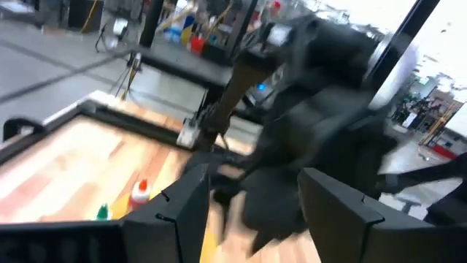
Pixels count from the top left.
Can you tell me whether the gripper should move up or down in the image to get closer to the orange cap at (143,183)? down
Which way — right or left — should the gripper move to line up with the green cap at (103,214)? left
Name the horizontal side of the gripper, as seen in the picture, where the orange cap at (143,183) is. left
